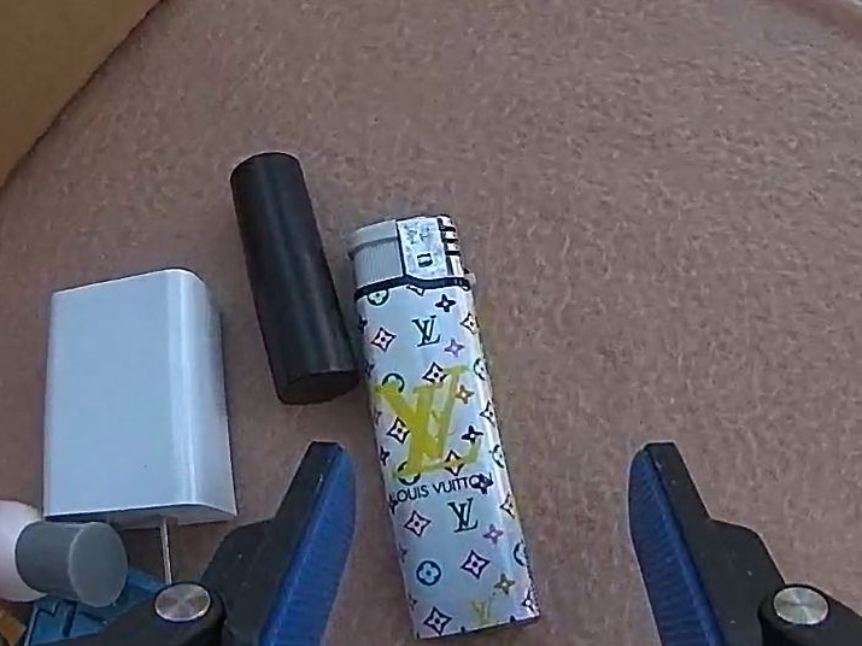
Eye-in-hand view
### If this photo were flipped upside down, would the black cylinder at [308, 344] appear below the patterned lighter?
yes

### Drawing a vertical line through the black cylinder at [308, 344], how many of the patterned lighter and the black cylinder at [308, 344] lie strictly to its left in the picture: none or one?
none

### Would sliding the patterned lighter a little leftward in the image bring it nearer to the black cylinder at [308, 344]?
yes

